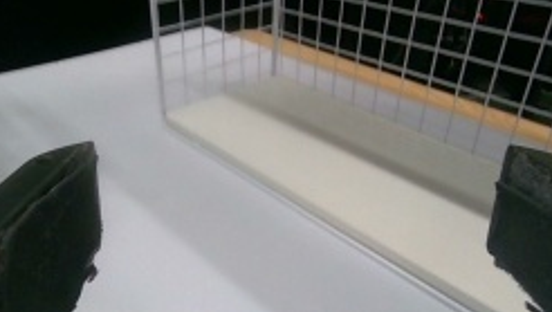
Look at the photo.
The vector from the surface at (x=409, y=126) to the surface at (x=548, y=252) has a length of 41.0 cm.
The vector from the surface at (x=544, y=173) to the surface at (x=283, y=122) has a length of 39.1 cm.
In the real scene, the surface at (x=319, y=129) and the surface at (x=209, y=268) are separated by 19.1 cm, point to point.
